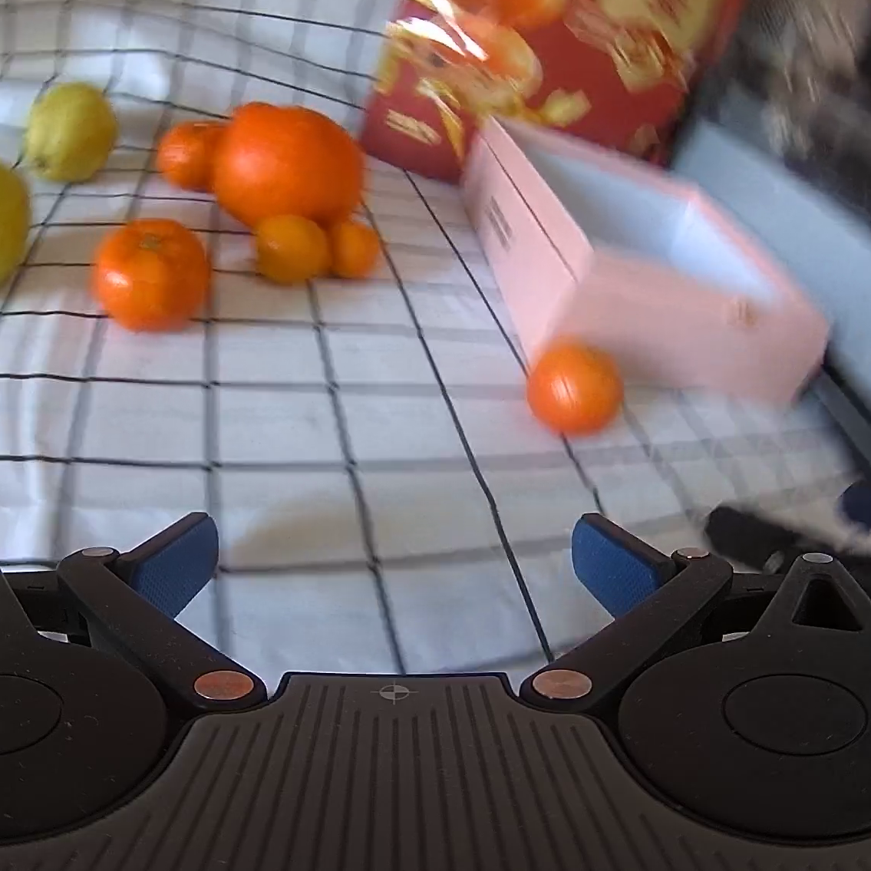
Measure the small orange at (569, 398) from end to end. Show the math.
Real size ≈ 3.7 cm
Edges: (555, 431), (593, 348)
Size in pixels = √((593 − 555)² + (431 − 348)²) = 91 px
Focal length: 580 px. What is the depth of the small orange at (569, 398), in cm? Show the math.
Depth = focal length × real size ÷ size in pixels = 580 × 3.7 ÷ 91 = 23.6 cm
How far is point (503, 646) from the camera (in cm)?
15.8
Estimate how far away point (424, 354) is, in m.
0.256
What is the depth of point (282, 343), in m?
0.236
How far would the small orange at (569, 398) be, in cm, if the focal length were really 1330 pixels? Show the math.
Depth = focal length × real size ÷ size in pixels = 1330 × 3.7 ÷ 91 = 54.1 cm
